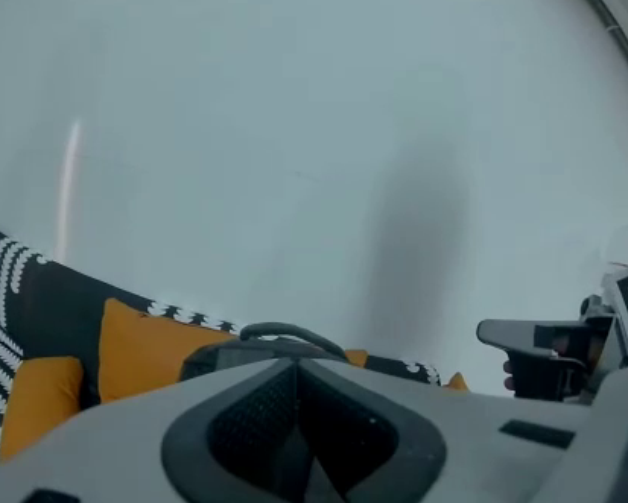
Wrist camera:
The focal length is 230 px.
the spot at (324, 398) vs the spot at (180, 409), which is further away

It's the spot at (324, 398).

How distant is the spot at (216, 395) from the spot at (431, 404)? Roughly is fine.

Around 3 inches, point to point.

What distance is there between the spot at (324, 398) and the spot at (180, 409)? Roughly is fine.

Looks like 2 inches.

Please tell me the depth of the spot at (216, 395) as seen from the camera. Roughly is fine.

I'd say 3 inches.

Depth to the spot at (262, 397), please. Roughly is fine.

It's about 3 inches away.

